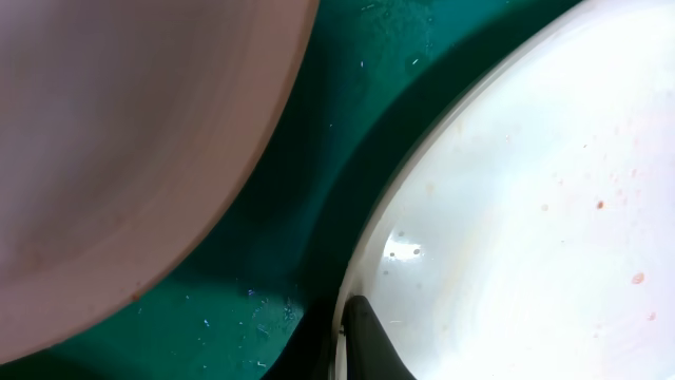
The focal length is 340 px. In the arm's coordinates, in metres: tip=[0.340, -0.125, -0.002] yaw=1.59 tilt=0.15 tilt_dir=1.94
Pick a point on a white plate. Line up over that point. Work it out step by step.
White plate: pixel (527, 190)
Spot straight below the gripper: (334, 301)
Error right in the image ≈ 0.054 m
Error up in the image ≈ 0.032 m
Image right, in the arm's axes = (cos(yaw), sin(yaw)) = (cos(1.59), sin(1.59)) = (-0.019, 1.000)
Image up, in the arm's axes = (-sin(yaw), cos(yaw)) = (-1.000, -0.019)
Move = error right × image right + error up × image up = 0.054 × (-0.019, 1.000) + 0.032 × (-1.000, -0.019) = (-0.033, 0.053) m
New position = tip + move = (0.340, -0.125) + (-0.033, 0.053) = (0.307, -0.072) m
Distance to move = √((-0.033)² + 0.053²) = 0.062 m
Lined up before the move (within 0.02 m)? 0.062 ≥ 0.02, so no
